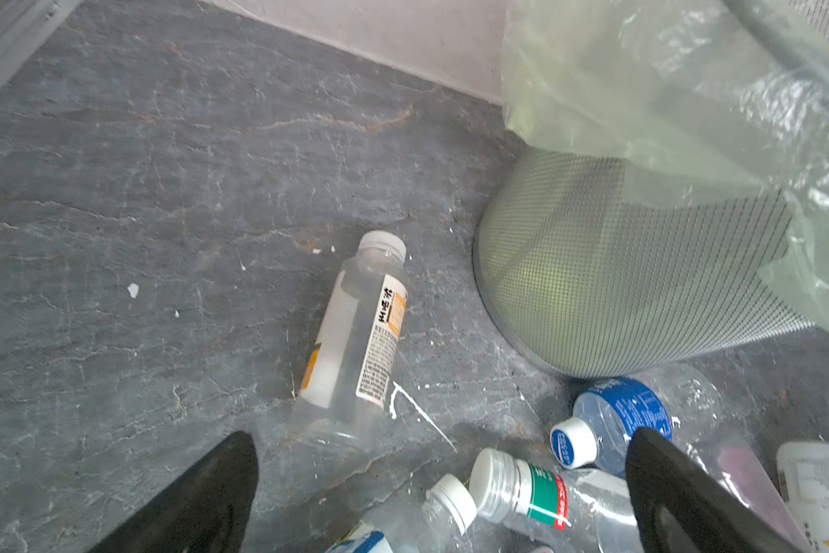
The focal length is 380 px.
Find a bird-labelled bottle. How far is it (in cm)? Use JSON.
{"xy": [347, 374], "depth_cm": 24.3}
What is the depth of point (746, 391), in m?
0.444
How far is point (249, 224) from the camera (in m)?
0.328
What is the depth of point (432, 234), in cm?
39.2
